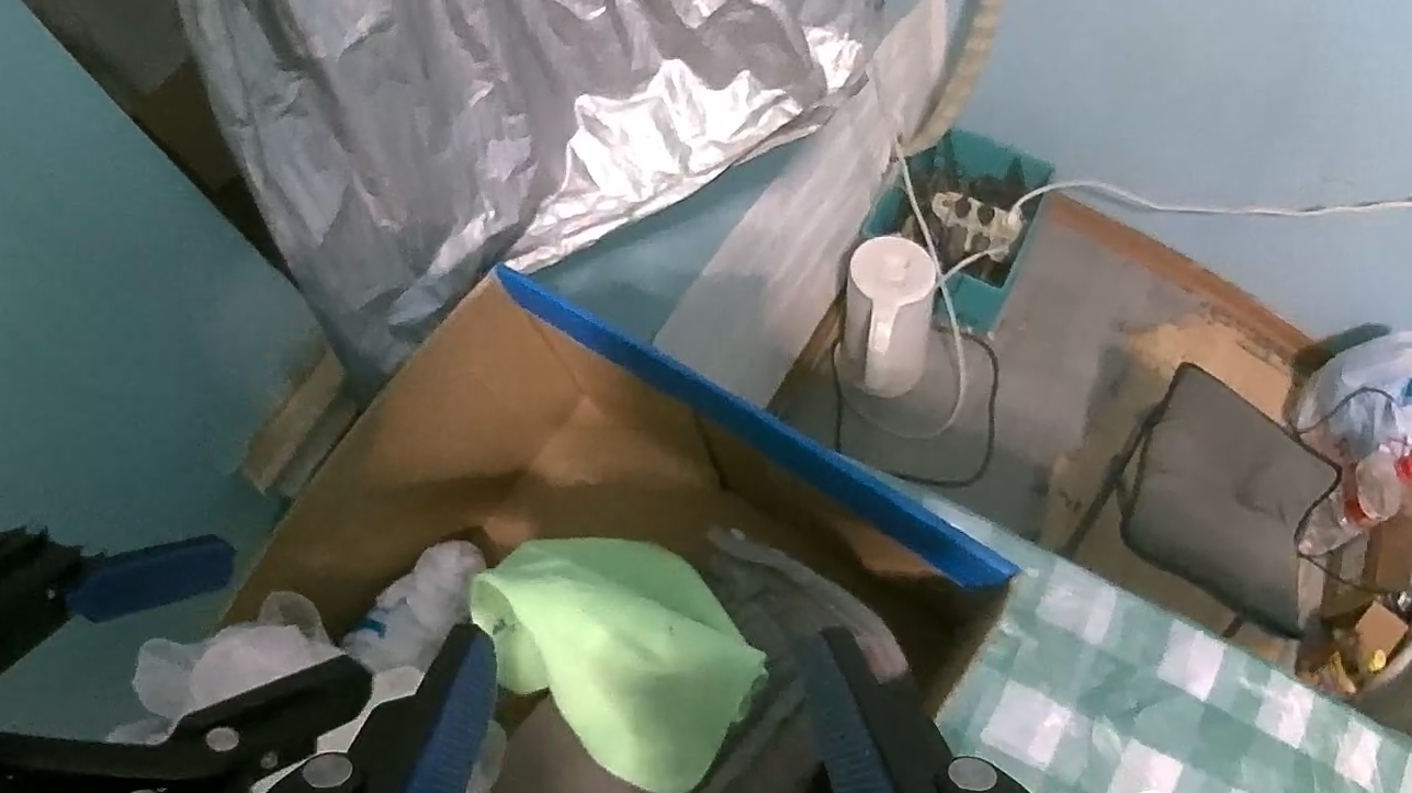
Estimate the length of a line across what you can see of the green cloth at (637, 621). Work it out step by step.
Physical size ≈ 6.6 cm
Edge pixels: (560, 714), (687, 562)
Size in the image = √((687 − 560)² + (714 − 562)²) = 198 px
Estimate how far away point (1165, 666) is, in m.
0.228
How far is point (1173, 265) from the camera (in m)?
0.945
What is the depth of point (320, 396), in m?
0.362
